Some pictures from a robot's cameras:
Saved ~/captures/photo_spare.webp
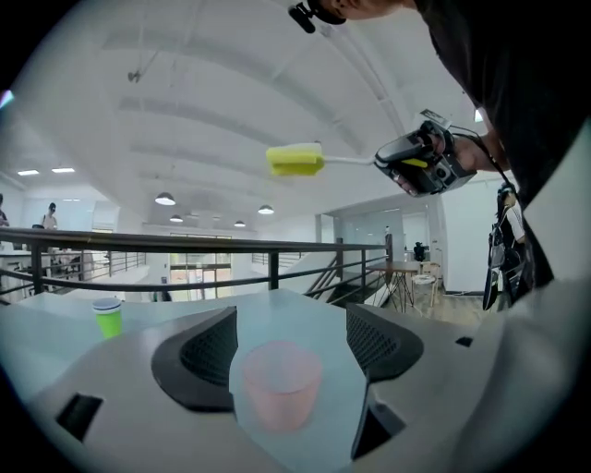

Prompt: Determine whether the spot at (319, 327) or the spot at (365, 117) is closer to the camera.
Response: spot at (319, 327)

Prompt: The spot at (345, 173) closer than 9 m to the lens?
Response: Yes

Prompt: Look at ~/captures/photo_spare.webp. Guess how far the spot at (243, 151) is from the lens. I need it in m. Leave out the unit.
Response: 3.47

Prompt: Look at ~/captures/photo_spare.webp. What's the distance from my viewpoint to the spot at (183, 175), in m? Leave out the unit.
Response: 3.90

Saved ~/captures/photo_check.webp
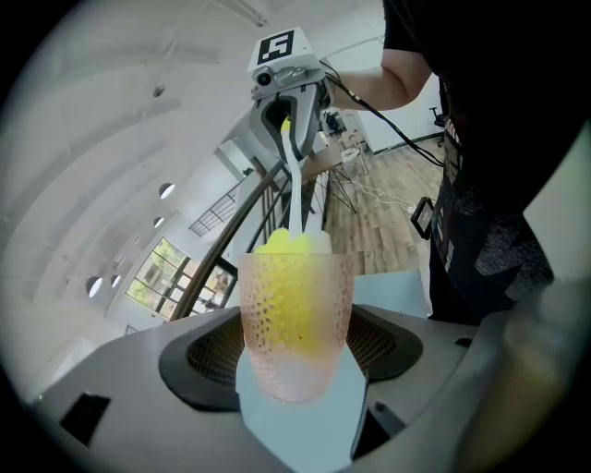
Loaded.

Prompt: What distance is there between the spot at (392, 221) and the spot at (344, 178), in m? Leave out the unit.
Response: 1.58

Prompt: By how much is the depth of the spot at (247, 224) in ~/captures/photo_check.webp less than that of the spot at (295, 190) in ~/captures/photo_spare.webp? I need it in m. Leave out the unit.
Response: 2.56

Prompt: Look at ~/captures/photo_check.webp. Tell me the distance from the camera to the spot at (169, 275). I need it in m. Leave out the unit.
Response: 5.41

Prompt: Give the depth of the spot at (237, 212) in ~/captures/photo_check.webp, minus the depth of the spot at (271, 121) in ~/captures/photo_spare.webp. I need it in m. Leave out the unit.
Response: -1.61

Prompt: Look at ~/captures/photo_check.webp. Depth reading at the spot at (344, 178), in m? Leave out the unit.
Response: 2.61

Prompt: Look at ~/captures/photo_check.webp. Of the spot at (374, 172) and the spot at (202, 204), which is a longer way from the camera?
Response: spot at (202, 204)

